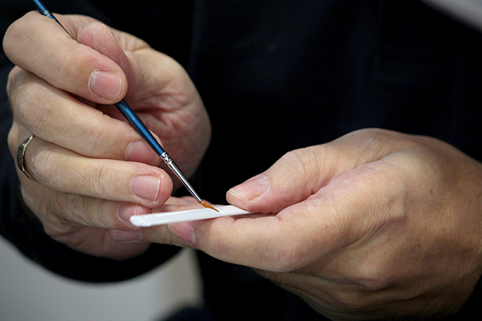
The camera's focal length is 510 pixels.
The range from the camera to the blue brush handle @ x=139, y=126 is 209 millimeters.
